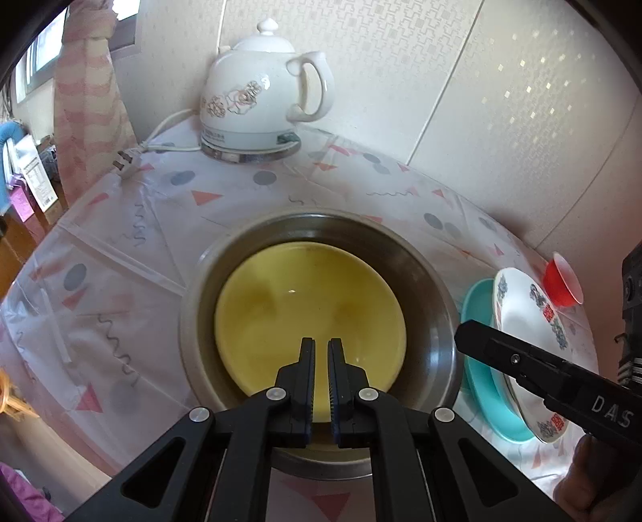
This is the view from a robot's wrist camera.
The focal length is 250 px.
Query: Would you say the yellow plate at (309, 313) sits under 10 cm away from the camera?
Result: No
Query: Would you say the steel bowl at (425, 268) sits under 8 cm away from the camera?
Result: No
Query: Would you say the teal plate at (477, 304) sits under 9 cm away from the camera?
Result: No
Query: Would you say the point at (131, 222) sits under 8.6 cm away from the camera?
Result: No
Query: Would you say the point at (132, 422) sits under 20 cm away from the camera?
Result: Yes
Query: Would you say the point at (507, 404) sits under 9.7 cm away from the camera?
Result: No
